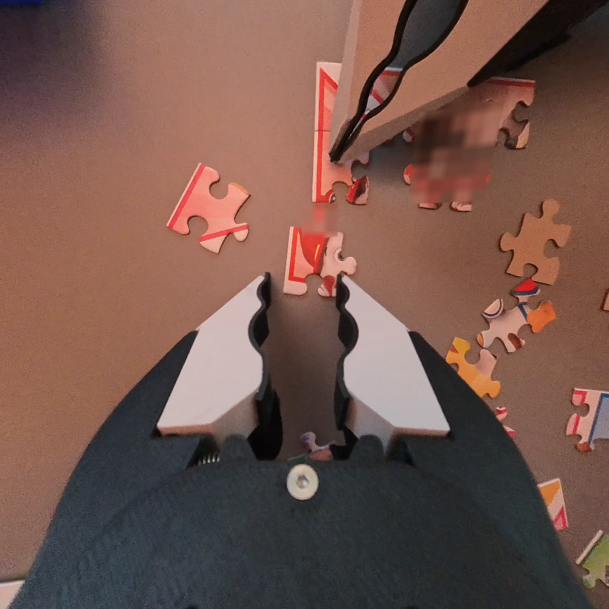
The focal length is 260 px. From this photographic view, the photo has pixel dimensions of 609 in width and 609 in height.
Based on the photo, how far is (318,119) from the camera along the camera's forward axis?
0.149 m

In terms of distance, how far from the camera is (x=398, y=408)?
0.067m

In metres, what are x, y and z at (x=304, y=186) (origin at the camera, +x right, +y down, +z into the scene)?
(0.000, -0.070, 0.152)

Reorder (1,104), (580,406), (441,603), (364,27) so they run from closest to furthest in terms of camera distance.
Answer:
(441,603), (364,27), (1,104), (580,406)

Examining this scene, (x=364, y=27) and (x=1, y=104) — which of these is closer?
(x=364, y=27)

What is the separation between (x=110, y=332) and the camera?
15.1 centimetres

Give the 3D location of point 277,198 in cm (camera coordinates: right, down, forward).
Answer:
(-1.6, -6.3, 15.2)

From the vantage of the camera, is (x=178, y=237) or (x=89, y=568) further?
(x=178, y=237)

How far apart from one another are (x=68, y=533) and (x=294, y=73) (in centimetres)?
20.3

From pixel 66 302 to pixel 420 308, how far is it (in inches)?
8.33

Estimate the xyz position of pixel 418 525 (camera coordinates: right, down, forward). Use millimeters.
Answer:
(19, 38, 44)

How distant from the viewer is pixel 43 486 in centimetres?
15.5

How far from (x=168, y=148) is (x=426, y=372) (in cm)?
17.2

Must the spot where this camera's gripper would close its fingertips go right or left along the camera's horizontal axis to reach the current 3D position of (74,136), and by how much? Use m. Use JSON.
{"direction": "left", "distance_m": 0.127}

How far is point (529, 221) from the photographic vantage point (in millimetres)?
161

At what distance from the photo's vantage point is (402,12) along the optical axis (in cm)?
9.7

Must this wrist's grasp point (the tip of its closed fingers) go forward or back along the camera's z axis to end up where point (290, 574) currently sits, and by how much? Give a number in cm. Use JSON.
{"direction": "back", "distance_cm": 11.3}

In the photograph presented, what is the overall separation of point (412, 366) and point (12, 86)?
24.1 cm

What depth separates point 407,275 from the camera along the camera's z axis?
16.0cm

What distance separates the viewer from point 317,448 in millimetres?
165

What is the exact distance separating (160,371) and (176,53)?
0.173 meters

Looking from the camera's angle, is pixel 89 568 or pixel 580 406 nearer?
pixel 89 568

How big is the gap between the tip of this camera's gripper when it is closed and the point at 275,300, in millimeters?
23

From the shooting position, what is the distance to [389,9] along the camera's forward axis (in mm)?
97

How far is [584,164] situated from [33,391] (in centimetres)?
36.4

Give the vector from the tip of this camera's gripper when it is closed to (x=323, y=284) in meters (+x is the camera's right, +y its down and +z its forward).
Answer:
(0.011, 0.003, 0.005)

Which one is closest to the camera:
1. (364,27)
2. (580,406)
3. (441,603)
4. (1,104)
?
(441,603)
